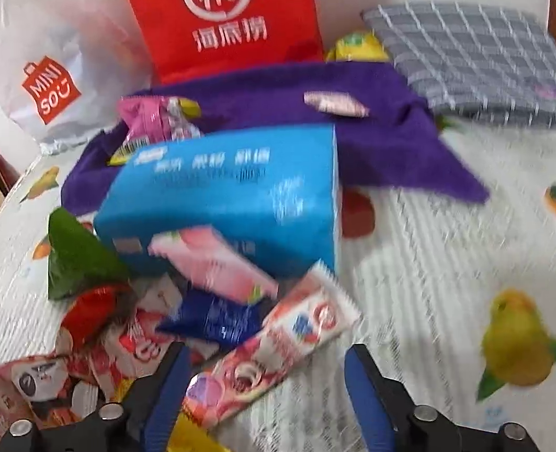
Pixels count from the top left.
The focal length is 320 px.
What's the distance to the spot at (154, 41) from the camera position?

14.4 in.

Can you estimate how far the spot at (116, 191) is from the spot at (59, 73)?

12.3 in.

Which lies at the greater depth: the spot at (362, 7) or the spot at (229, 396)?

The spot at (362, 7).

